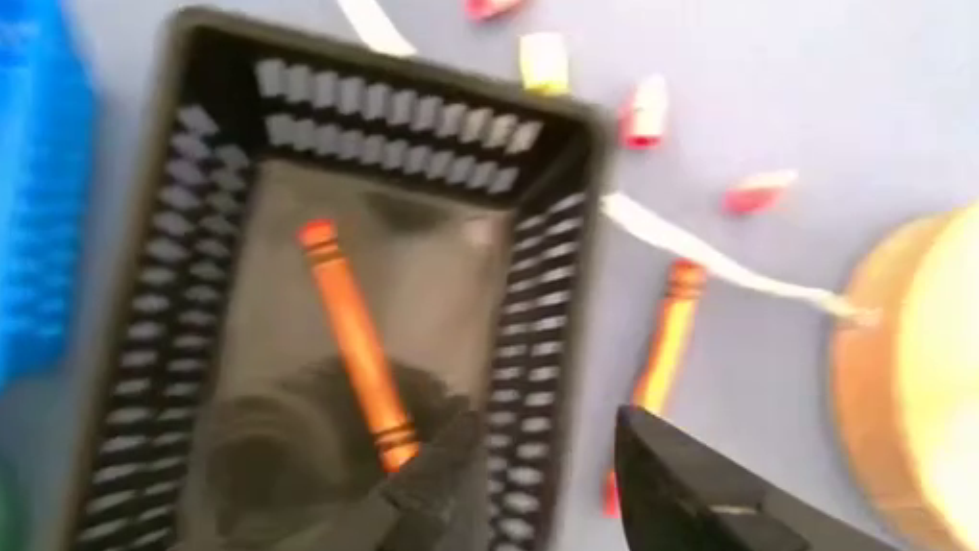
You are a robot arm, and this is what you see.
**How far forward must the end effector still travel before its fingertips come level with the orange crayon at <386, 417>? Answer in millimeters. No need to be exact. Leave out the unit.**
77

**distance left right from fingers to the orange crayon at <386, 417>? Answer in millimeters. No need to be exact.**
42 left

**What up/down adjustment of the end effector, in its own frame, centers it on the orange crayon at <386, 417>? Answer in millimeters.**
35 down

